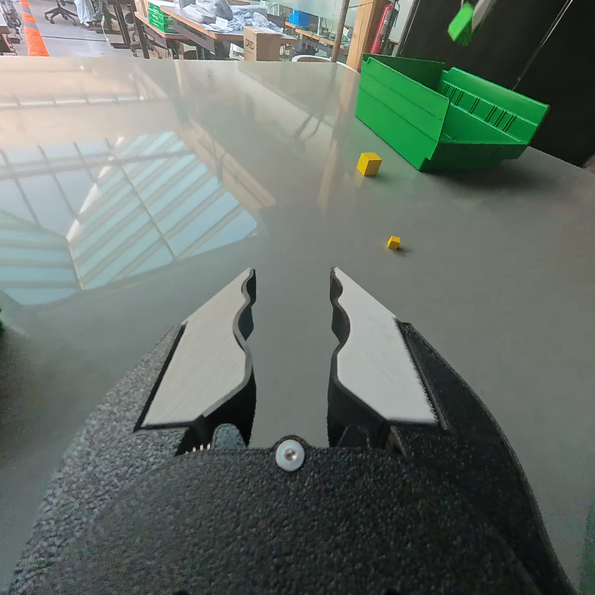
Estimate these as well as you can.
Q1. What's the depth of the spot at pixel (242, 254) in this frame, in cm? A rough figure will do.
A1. approx. 26 centimeters

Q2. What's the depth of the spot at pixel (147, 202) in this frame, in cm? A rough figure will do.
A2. approx. 29 centimeters

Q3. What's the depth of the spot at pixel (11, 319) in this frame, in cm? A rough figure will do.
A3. approx. 18 centimeters

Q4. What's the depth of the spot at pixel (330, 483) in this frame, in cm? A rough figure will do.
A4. approx. 5 centimeters

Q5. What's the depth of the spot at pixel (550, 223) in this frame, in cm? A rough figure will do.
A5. approx. 38 centimeters

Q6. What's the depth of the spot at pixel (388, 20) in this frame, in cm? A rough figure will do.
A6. approx. 188 centimeters

